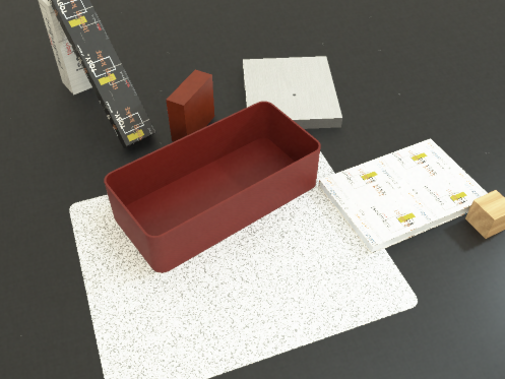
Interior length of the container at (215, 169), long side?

Approximately 24cm

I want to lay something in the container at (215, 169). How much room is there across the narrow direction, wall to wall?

Approximately 12cm

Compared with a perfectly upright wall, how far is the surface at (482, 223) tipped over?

Approximately 0 deg

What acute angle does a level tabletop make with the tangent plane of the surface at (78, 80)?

Approximately 90 deg

